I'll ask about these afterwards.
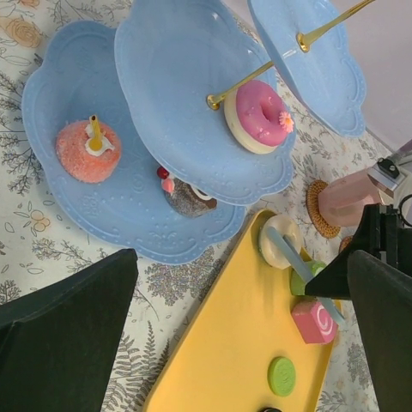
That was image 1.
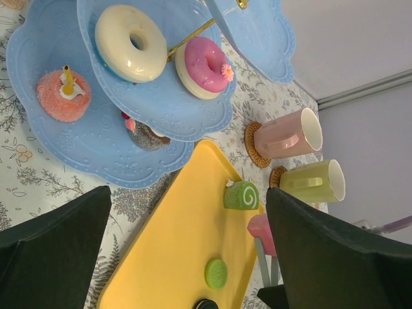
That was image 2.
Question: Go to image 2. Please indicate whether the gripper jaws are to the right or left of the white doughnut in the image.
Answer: Right

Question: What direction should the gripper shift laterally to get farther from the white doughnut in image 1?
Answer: Left

